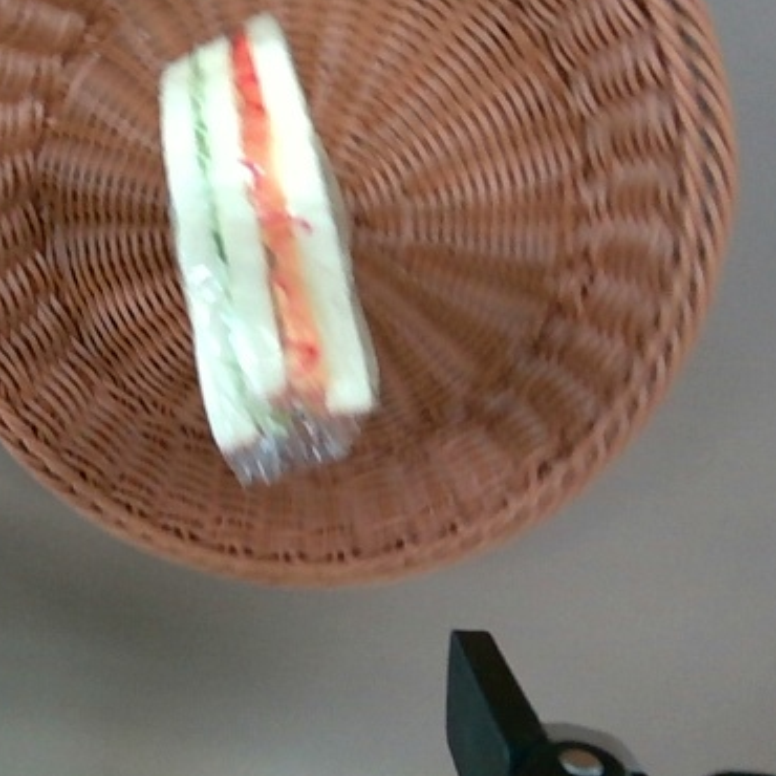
Operator: Is it true that the sandwich is anywhere but the right half of the image?
Robot: yes
Operator: Looking at a transparency of this image from its reverse side, is the sandwich to the right or left?
Robot: right
Operator: Would cropping away the left half of this picture keep the part of the basket seen at <607, 288> in view?
Robot: yes
Operator: Would cropping away the left half of this picture keep the part of the basket seen at <607, 288> in view?
Robot: yes
